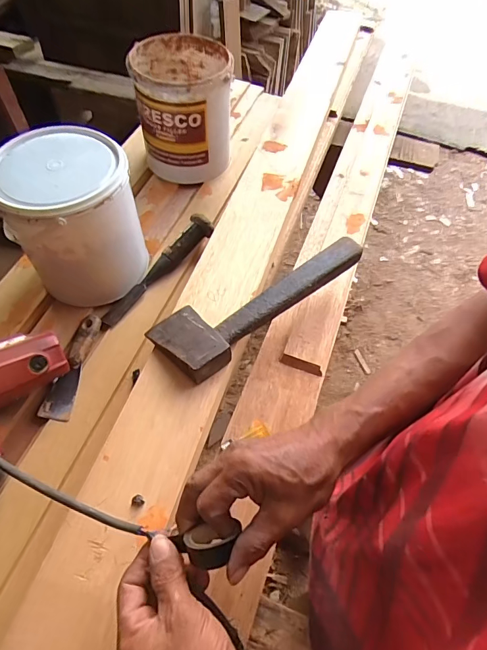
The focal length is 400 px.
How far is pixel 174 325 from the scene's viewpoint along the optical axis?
0.54 m

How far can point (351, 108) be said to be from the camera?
239.6cm

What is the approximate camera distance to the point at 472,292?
70.51 inches

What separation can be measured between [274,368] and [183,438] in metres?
0.19

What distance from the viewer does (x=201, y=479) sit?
0.34 m

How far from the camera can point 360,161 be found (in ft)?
2.88

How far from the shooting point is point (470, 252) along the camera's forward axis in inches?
74.40

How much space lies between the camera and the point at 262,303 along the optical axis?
54.9cm

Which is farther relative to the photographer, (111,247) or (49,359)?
(111,247)

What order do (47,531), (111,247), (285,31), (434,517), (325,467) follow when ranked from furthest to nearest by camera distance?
1. (285,31)
2. (111,247)
3. (47,531)
4. (325,467)
5. (434,517)

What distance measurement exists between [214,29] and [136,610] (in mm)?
1924

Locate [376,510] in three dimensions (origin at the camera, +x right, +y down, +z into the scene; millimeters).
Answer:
(107, 149, 319)

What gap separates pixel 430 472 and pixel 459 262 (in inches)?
72.90

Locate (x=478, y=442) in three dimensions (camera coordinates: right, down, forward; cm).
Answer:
(13.6, 6.8, 23.0)

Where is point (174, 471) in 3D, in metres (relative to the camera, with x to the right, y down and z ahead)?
(-0.079, 0.166, 0.449)

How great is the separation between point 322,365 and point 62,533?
39.2 centimetres

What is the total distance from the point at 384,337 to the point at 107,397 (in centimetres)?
127.1

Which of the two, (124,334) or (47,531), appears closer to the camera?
(47,531)

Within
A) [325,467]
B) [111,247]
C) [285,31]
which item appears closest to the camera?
[325,467]

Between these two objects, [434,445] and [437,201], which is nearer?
[434,445]

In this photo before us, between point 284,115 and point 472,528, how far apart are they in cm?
82.2

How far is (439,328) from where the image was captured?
0.36 meters

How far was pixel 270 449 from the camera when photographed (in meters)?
0.32
